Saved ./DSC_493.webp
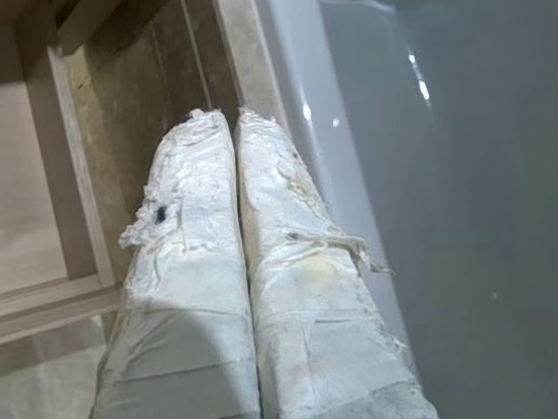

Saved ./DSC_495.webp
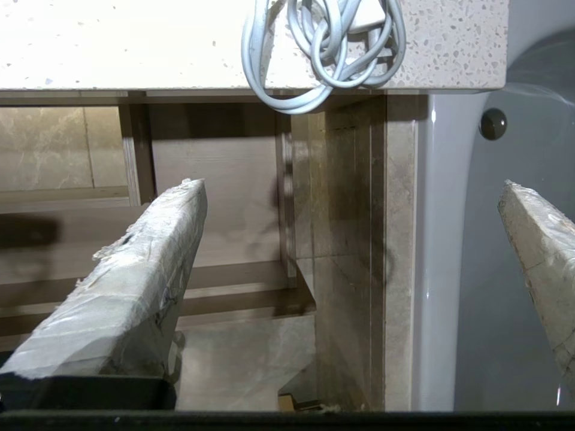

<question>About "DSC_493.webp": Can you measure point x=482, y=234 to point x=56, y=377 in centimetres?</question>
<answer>80 centimetres</answer>
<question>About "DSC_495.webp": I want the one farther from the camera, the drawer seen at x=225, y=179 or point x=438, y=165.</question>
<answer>the drawer seen at x=225, y=179</answer>
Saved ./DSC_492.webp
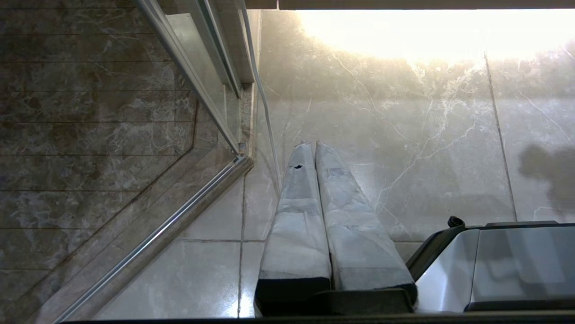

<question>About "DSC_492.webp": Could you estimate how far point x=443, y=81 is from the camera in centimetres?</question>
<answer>65 centimetres</answer>
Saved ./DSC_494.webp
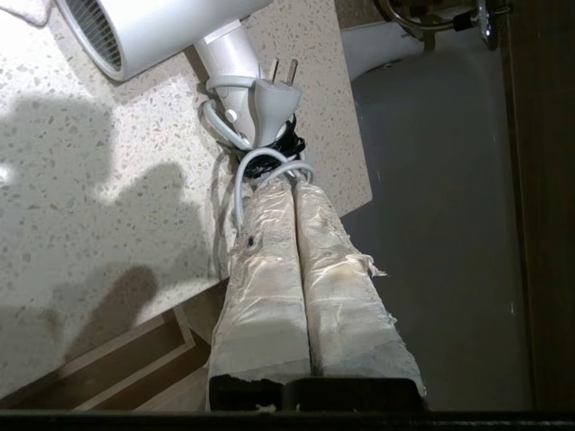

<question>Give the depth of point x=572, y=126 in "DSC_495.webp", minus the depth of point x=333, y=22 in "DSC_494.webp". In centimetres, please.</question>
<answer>51 centimetres</answer>
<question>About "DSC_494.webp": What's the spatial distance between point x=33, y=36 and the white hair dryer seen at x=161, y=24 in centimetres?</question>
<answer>8 centimetres</answer>
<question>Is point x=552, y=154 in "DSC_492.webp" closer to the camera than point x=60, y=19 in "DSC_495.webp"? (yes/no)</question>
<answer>no</answer>
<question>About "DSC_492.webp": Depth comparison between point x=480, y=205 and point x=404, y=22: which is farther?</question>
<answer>point x=404, y=22</answer>
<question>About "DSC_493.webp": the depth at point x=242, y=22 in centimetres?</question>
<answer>70 centimetres</answer>
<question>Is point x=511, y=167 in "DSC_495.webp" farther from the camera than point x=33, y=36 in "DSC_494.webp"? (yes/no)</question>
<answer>yes</answer>
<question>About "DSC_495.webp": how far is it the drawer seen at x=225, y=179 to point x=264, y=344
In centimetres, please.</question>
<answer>56 centimetres</answer>
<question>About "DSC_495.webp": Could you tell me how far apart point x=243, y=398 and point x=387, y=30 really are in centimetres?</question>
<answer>117 centimetres</answer>
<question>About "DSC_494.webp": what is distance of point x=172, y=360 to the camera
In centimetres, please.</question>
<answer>76 centimetres</answer>
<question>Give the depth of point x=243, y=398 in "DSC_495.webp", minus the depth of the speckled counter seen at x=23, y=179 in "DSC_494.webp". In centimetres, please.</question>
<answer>95 centimetres</answer>
